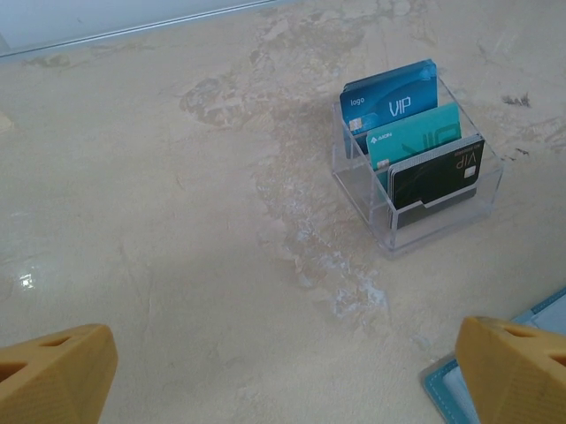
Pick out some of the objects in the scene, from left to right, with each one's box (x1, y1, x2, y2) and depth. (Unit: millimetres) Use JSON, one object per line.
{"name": "clear acrylic card holder", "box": [333, 79, 503, 257], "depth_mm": 286}
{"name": "blue card", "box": [340, 59, 438, 154], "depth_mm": 273}
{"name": "teal card", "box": [366, 102, 462, 170], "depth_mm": 268}
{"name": "black card", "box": [392, 139, 485, 209], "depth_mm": 266}

